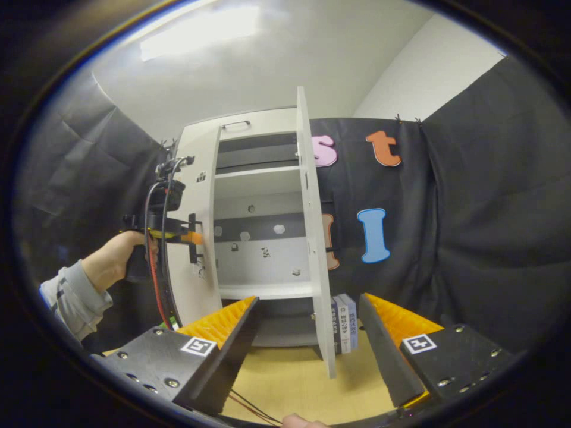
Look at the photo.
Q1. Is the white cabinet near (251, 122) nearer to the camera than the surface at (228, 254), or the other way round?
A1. white cabinet near (251, 122)

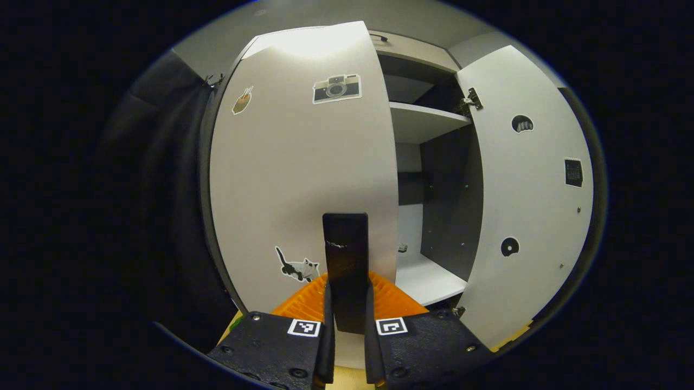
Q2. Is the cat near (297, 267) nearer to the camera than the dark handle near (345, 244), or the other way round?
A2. dark handle

